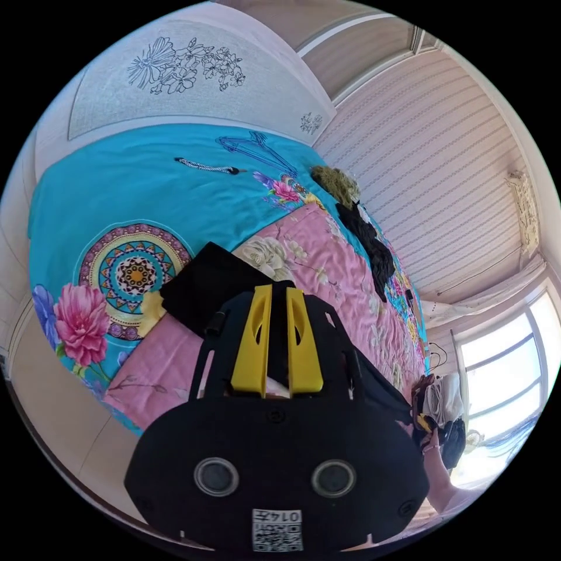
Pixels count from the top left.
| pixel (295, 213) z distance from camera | 604 mm |
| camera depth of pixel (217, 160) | 453 mm |
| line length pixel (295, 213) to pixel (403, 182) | 1728 mm |
